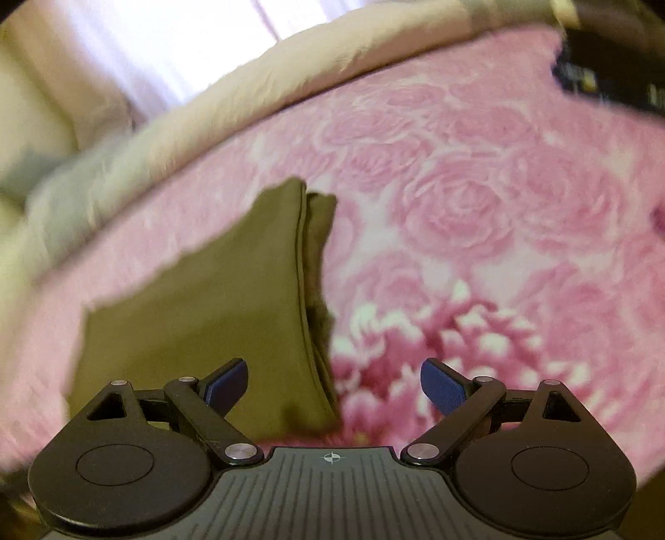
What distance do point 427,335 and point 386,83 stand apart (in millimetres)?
489

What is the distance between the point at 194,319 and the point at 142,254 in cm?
32.4

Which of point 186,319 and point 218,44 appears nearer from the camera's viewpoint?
point 186,319

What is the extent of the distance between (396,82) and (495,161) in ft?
1.054

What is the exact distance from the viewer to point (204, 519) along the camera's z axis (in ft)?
0.122

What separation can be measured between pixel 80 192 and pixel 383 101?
92.6 centimetres

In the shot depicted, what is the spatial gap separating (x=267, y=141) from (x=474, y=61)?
1.352 feet

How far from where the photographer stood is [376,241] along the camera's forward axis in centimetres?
24.8

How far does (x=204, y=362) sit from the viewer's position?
0.713ft

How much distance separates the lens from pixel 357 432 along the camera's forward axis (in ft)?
0.550

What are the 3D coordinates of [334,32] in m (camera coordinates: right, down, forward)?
(0.002, -0.610, 0.556)

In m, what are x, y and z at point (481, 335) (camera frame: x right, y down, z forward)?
(0.088, 0.027, 0.170)

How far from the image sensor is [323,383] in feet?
0.589

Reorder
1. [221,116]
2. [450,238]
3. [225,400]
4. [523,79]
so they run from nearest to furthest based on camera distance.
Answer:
1. [225,400]
2. [450,238]
3. [523,79]
4. [221,116]

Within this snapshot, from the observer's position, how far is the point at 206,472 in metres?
0.048

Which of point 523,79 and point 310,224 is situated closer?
point 310,224

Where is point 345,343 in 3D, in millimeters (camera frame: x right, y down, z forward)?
(8, 36, 206)

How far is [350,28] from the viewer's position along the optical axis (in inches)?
20.99

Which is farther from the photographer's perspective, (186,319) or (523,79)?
(523,79)

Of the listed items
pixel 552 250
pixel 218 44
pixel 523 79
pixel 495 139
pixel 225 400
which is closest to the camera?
pixel 225 400

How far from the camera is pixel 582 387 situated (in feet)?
0.406

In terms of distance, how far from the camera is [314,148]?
0.402 metres

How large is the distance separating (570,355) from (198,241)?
16.35 inches
